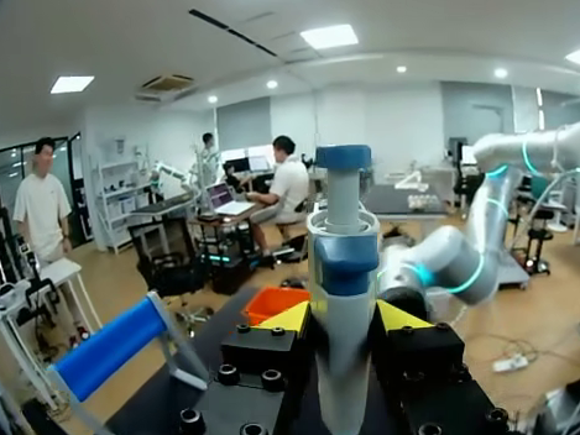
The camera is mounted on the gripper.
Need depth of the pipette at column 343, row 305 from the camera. 7.8 cm
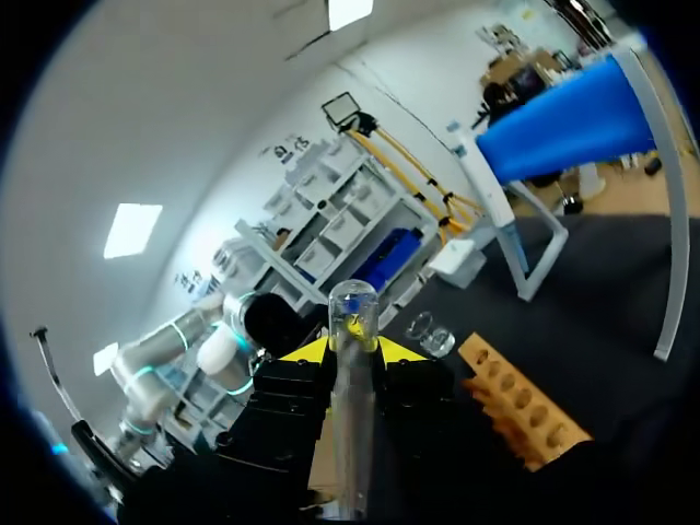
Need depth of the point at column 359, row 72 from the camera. 212.5 cm
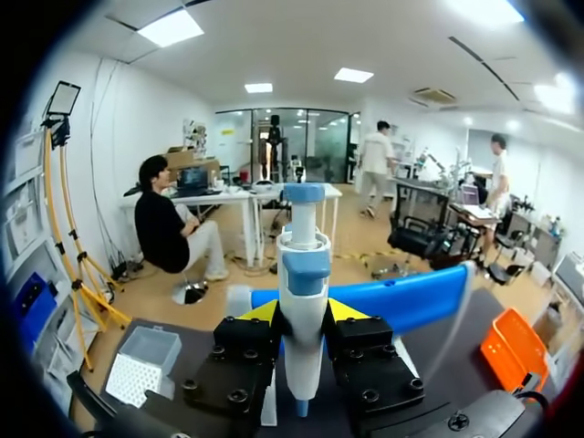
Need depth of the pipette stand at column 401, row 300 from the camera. 17.2 cm
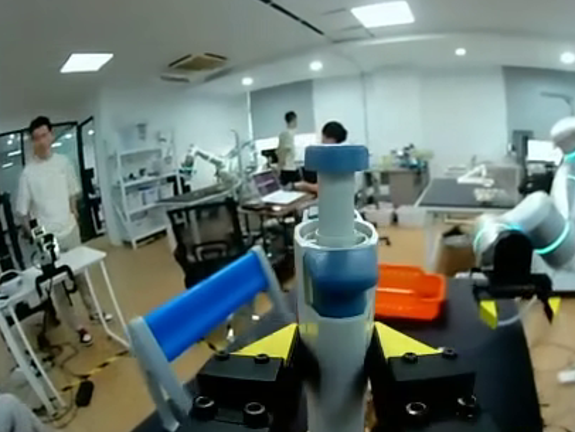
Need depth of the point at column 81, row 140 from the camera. 477.3 cm
